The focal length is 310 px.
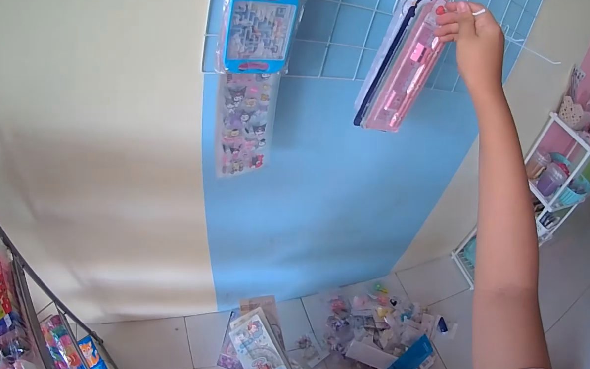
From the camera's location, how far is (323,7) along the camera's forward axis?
0.37 meters

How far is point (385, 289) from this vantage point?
1008 millimetres

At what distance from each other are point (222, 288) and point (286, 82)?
60.0 centimetres

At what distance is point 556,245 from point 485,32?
186.8 centimetres

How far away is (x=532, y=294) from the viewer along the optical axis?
23.7cm

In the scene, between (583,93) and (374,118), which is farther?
(583,93)

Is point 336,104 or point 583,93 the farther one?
point 583,93

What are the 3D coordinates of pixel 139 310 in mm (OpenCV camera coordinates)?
(-470, 362, 761)

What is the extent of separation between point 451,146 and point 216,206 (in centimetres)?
56.8

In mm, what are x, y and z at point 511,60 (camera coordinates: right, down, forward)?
(482, -290, 521)

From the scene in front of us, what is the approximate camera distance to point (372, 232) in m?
0.83

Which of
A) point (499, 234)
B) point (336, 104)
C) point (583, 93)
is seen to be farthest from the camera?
point (583, 93)

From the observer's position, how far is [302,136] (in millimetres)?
524

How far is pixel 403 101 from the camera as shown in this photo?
40.1cm

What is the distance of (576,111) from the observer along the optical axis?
603 mm

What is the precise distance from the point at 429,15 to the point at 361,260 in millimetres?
769

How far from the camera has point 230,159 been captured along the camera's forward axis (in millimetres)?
393

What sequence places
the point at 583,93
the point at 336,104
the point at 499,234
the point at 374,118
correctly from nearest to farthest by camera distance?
the point at 499,234 → the point at 374,118 → the point at 336,104 → the point at 583,93

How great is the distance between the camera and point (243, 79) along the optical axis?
1.074 ft

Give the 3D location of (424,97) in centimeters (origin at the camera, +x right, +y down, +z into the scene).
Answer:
(24.8, -17.2, 53.6)

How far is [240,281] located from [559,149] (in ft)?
4.83

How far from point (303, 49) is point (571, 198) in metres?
1.03
